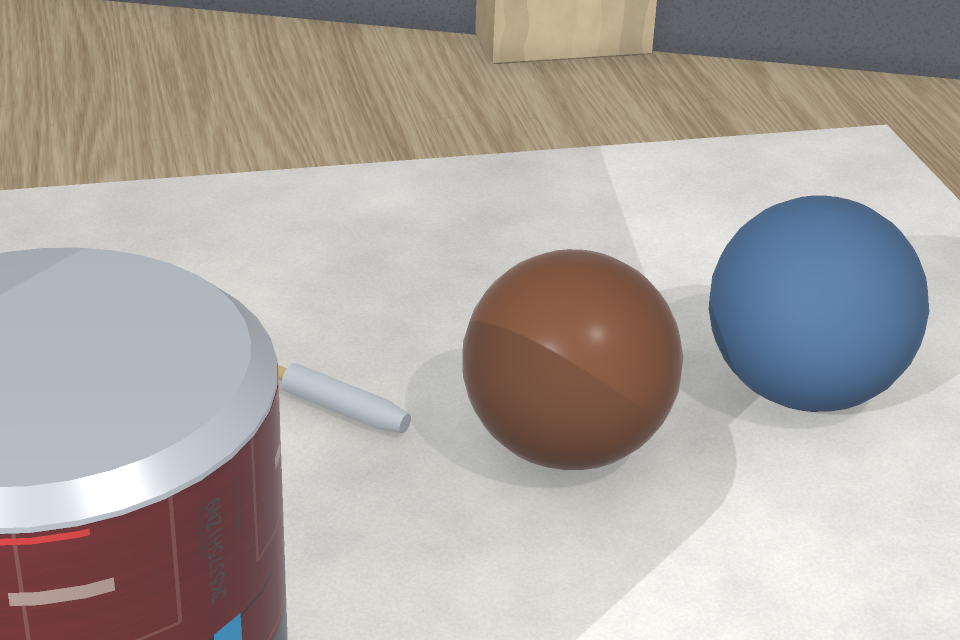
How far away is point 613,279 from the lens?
401mm

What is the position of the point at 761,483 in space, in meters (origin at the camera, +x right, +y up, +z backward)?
(0.069, -0.040, -0.423)

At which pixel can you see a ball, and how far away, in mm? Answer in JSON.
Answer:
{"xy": [819, 303], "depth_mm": 414}

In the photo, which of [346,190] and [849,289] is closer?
[849,289]

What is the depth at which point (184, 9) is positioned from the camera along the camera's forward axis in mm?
2684

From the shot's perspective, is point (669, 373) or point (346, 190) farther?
point (346, 190)

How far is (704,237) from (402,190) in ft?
0.32

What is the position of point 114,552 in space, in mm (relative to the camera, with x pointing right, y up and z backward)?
(-52, -33, -242)

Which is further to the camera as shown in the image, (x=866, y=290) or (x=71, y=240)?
(x=71, y=240)

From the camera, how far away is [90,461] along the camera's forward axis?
24.2 cm

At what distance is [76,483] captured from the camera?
238 millimetres

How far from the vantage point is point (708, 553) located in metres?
0.40

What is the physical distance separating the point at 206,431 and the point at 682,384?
229 mm

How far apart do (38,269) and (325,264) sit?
221 mm

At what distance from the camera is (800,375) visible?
0.42 meters

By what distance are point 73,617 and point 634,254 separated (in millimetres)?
296

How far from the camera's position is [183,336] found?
270 mm

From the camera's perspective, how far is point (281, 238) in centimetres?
51.7
